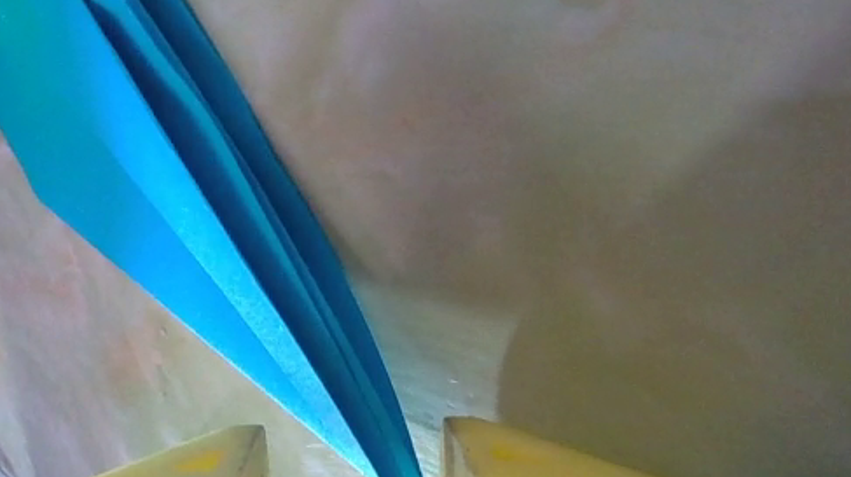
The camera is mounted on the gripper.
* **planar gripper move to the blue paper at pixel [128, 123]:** 39 millimetres left / 32 millimetres up
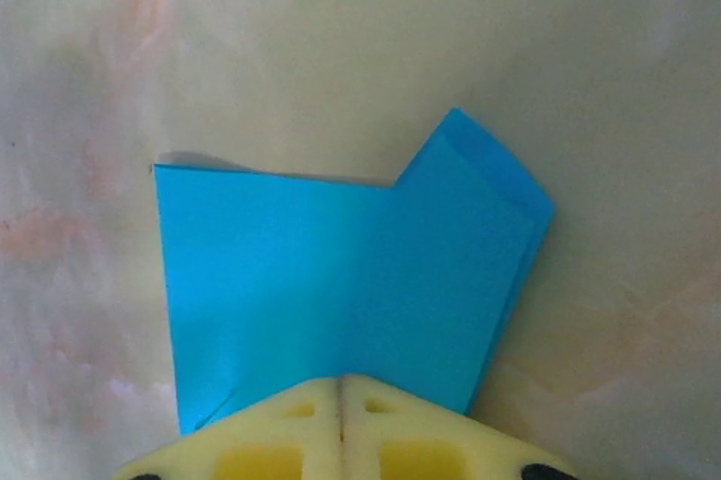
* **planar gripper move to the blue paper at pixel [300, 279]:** 7 millimetres left / 16 millimetres up
